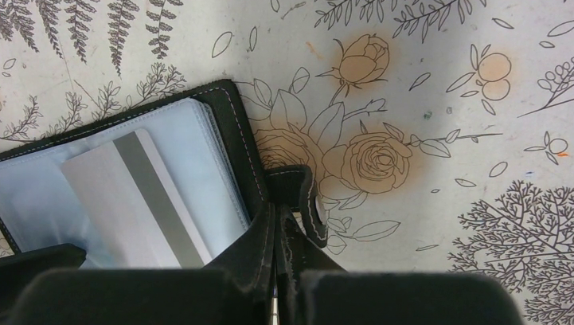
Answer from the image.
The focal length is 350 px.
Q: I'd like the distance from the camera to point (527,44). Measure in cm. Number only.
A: 11.7
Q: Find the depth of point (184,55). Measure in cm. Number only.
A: 14.2
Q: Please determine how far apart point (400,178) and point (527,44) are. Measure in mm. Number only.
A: 62
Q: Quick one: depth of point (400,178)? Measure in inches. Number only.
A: 5.5
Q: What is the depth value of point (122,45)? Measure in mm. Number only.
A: 146
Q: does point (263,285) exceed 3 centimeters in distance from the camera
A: Yes
